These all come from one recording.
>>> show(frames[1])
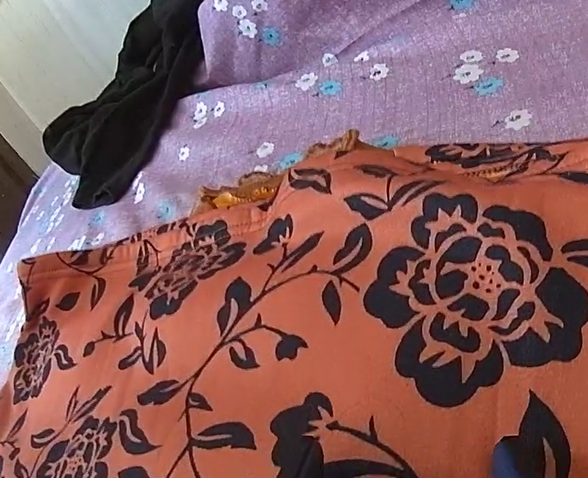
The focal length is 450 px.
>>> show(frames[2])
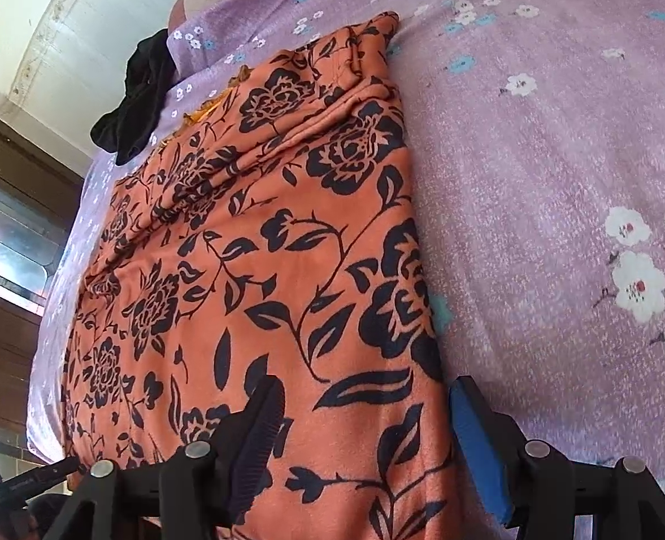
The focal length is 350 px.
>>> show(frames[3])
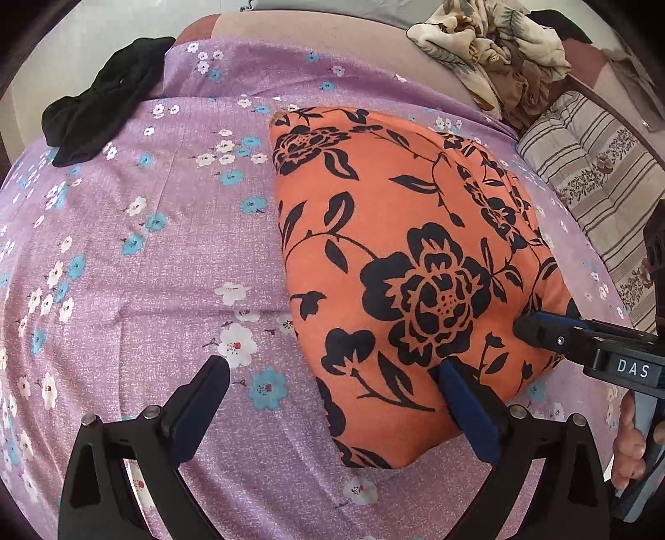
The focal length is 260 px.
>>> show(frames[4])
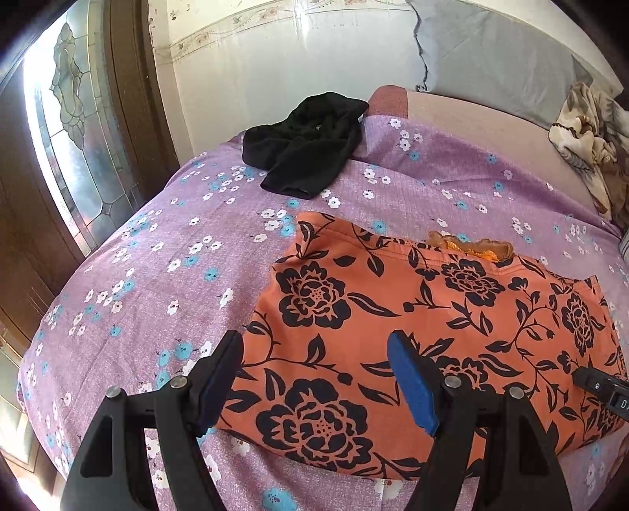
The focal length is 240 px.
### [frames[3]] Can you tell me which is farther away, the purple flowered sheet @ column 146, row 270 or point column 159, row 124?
Point column 159, row 124

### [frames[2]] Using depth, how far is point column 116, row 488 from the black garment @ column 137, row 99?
Around 81.0 centimetres

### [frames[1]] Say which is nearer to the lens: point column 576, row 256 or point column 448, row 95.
Point column 576, row 256

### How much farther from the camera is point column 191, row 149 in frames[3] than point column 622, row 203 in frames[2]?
12.7 centimetres

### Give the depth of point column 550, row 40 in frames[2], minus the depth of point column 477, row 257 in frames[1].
2.5 centimetres

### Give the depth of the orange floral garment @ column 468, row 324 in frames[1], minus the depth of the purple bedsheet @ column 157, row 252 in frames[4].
-20.8 centimetres

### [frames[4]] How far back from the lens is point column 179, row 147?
Around 88.0 centimetres

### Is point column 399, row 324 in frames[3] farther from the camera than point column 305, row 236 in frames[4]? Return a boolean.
False

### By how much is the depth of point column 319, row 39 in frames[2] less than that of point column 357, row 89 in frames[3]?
8.5 centimetres

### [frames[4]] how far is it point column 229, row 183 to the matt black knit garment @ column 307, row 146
Around 18.8 centimetres

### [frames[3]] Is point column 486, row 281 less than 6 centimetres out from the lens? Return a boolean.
False

